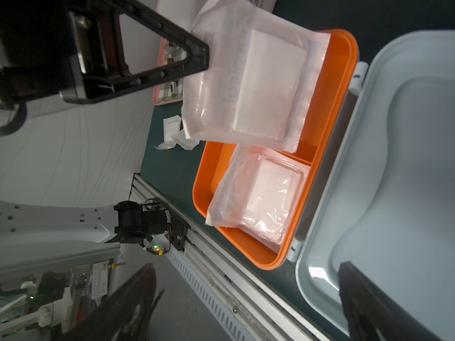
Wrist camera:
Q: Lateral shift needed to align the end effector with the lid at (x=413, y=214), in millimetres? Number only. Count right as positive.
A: 137
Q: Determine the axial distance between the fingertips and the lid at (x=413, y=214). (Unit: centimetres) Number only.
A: 6.0
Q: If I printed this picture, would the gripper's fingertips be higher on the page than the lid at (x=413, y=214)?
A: no
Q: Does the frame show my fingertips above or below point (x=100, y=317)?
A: above
